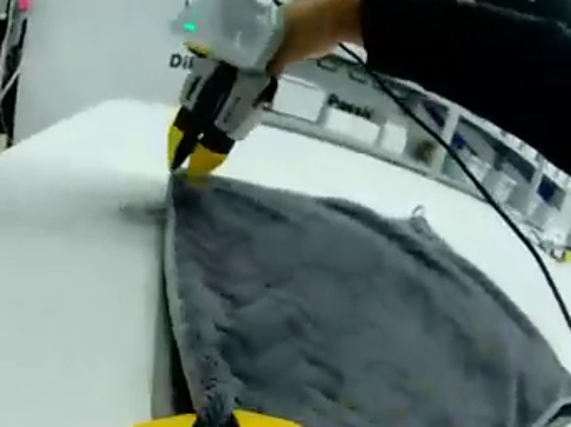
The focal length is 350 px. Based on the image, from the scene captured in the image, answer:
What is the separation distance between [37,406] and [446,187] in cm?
149.0

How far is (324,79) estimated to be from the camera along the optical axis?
304.5 centimetres

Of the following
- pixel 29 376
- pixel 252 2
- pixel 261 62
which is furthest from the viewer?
pixel 261 62

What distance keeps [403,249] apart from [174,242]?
0.817ft

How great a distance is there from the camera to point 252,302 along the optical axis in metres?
0.20

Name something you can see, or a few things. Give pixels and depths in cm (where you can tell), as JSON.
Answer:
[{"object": "grey plush towel", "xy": [371, 327], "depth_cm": 21.7}, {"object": "dark sleeve", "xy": [538, 60]}]

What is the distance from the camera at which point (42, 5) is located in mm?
1977

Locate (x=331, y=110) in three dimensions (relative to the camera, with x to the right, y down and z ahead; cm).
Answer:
(39.3, -83.0, 278.5)

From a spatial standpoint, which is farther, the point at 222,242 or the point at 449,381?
the point at 222,242

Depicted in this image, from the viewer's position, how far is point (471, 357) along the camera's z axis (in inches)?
8.73

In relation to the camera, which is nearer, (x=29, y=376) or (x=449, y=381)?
(x=29, y=376)

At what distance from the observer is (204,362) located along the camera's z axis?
0.454ft

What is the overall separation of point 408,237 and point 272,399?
0.30m

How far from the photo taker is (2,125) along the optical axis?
2093 millimetres

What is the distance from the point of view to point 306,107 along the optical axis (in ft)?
8.82

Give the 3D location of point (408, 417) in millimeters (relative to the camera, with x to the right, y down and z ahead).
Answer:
(67, 98, 150)

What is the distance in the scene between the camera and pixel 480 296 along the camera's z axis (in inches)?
12.92

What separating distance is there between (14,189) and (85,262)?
0.458 feet
